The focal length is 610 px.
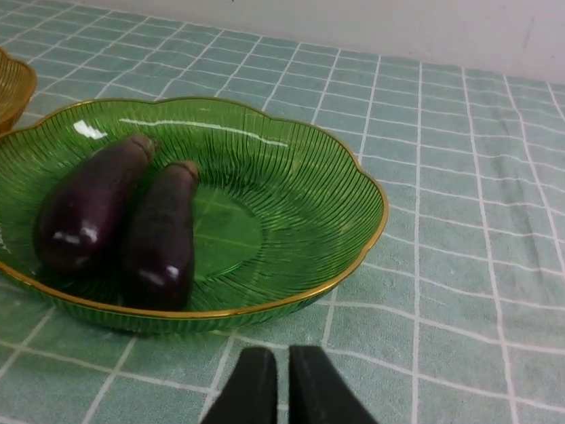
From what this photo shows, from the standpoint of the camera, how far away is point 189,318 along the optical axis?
27.3 cm

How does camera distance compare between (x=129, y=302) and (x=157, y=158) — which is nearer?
(x=129, y=302)

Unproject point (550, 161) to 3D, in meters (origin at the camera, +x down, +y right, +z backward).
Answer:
(-0.043, 0.231, -0.541)

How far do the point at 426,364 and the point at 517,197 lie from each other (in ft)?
0.702

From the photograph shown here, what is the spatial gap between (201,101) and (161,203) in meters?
0.151

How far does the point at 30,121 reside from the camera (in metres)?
0.497

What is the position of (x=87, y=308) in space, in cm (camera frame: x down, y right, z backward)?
(4.3, -8.7, -27.2)

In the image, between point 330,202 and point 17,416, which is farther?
point 330,202

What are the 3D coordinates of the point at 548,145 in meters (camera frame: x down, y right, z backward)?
(-0.060, 0.241, -0.570)

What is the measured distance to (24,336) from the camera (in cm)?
30.3

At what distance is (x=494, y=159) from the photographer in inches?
20.98

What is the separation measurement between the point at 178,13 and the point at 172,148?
14.90 inches

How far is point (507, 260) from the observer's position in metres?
0.409

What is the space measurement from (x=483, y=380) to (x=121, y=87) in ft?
1.368

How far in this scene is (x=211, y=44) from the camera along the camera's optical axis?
710mm

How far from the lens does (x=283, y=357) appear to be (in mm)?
310

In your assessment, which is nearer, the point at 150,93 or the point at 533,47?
the point at 150,93

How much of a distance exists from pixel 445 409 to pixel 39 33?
0.590 meters

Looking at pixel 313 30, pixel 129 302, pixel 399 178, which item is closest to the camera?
pixel 129 302

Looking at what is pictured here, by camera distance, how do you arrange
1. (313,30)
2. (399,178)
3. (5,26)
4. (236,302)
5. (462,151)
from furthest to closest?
(313,30), (5,26), (462,151), (399,178), (236,302)

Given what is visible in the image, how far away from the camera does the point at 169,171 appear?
1.275ft

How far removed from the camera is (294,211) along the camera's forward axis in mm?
423

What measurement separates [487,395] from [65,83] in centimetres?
45.3
